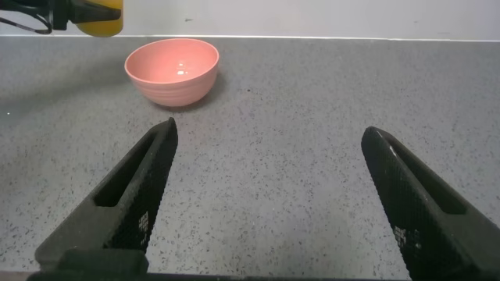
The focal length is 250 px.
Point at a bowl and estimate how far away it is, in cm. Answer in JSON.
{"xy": [170, 66], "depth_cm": 45.8}
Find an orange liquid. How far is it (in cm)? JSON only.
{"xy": [106, 28], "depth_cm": 38.0}
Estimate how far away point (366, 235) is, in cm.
26.7
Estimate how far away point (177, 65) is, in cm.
46.1
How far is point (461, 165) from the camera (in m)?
0.332
